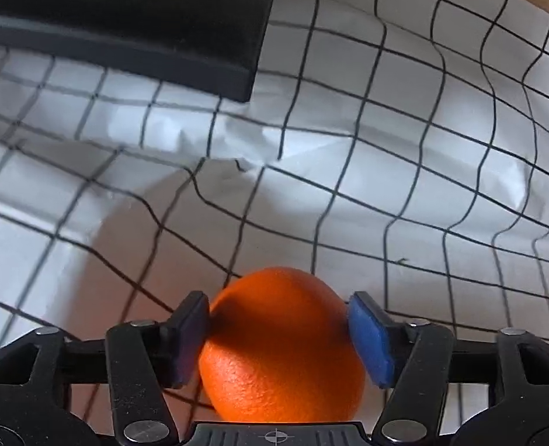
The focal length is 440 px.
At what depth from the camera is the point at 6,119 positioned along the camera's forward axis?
0.26 m

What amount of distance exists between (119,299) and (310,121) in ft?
0.55

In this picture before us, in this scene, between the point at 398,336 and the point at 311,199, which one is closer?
the point at 398,336

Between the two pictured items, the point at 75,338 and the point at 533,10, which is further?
the point at 533,10

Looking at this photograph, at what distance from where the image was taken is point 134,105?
0.924ft

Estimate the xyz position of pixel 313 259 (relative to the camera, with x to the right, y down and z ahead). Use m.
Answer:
(0.023, 0.022, 0.264)

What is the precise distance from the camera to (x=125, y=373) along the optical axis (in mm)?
76

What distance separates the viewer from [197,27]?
0.591 ft

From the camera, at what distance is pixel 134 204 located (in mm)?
204

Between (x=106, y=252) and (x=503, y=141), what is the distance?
264 millimetres

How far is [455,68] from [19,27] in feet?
0.90

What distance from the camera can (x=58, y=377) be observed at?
0.07 metres

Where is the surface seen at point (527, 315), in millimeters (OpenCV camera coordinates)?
(179, 68, 269)

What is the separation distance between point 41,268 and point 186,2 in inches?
5.19

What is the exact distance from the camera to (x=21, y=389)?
66 mm

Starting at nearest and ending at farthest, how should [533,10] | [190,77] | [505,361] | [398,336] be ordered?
[505,361] → [398,336] → [190,77] → [533,10]

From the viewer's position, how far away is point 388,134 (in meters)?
0.29
